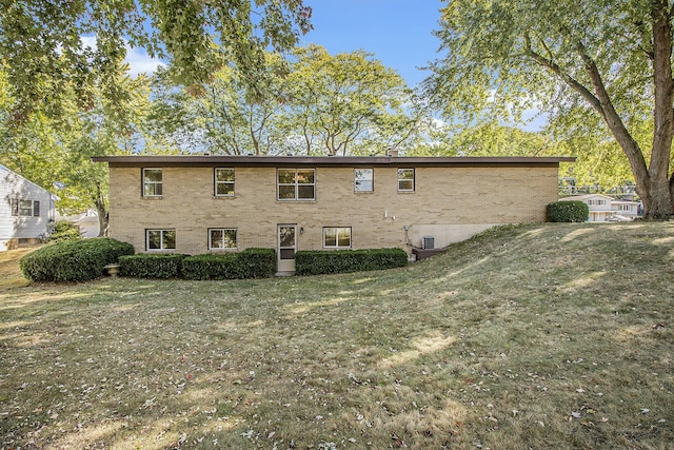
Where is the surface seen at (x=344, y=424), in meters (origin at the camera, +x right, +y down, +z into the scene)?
(0.08, 2.06, 3.31)

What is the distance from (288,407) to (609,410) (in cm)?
330

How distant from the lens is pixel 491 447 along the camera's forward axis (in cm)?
287

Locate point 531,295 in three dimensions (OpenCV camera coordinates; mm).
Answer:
(4032, 1464, 6629)

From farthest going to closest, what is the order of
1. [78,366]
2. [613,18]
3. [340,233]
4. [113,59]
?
1. [340,233]
2. [613,18]
3. [113,59]
4. [78,366]

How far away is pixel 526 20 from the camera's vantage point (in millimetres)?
8633

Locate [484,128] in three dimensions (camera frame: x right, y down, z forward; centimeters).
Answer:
(776, -508, 1677)

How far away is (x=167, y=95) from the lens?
22.2m

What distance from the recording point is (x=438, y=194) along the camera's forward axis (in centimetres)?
1499

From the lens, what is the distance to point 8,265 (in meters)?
15.8

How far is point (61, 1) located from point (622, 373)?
943cm

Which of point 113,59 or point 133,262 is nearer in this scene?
point 113,59

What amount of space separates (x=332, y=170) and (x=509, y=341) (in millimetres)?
11159

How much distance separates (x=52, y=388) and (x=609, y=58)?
16875 mm

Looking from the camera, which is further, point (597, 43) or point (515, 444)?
point (597, 43)

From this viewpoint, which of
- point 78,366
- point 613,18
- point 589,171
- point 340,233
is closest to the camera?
point 78,366

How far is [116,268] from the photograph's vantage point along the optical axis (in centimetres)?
1247

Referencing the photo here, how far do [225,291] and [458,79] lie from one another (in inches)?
486

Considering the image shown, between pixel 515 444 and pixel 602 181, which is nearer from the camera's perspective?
pixel 515 444

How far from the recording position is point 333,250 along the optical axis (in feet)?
47.2

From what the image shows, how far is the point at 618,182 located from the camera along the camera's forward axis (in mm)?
18375

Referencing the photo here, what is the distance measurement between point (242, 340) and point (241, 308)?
236 centimetres

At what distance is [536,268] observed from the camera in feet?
27.2
